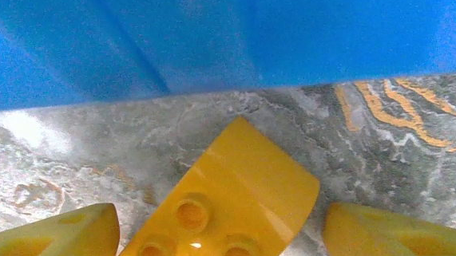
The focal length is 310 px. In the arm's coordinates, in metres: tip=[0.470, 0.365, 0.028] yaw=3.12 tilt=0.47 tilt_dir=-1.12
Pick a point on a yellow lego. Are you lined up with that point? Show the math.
Yellow lego: at (243, 201)
Going straight down, the gripper lands at: (225, 216)
Gap right in the picture ≈ 0.008 m
Gap up in the picture ≈ 0.009 m
Picture right, in the arm's axes = (cos(yaw), sin(yaw)) = (cos(3.12), sin(3.12)) = (-1.000, 0.022)
Picture up, in the arm's axes = (-sin(yaw), cos(yaw)) = (-0.022, -1.000)
Move = gap right × picture right + gap up × picture up = 0.008 × (-1.000, 0.022) + 0.009 × (-0.022, -1.000) = (-0.008, -0.009) m
Goal = tip + move = (0.470, 0.365) + (-0.008, -0.009) = (0.462, 0.356) m
Length of the move = √((-0.008)² + (-0.009)²) = 0.012 m
Lined up (within 0.02 m)? 0.012 < 0.02, so yes
